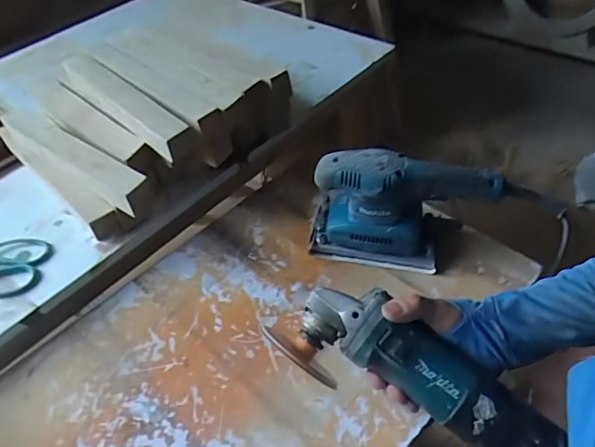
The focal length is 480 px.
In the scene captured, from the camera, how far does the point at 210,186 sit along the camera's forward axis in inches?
31.82

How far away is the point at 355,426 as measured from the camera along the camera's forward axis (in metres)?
0.553

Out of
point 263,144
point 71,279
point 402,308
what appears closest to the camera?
point 402,308

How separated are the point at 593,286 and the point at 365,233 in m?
0.293

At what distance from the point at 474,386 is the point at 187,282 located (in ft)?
1.398

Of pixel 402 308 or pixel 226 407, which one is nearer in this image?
pixel 402 308

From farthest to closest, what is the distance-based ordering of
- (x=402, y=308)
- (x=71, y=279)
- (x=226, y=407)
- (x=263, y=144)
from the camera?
(x=263, y=144)
(x=71, y=279)
(x=226, y=407)
(x=402, y=308)

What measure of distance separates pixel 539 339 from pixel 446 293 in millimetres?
211

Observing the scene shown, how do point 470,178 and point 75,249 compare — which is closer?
point 470,178

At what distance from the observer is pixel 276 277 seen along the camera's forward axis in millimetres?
700

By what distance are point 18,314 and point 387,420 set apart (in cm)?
49.3

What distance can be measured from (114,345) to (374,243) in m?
0.379

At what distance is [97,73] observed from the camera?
82.4 centimetres

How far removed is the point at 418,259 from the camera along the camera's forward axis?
0.685 m

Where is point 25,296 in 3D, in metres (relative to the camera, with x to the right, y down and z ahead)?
(-0.369, 0.099, 0.658)

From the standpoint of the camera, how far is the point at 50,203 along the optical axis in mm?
785

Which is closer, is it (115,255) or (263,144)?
(115,255)

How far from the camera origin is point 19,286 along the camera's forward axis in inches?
26.51

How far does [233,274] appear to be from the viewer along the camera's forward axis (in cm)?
71.6

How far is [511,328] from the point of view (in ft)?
1.503

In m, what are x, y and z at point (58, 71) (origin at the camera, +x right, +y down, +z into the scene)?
(-0.441, -0.280, 0.894)

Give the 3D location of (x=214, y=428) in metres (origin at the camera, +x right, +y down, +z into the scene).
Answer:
(-0.096, 0.239, 0.564)

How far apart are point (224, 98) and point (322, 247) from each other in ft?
0.869
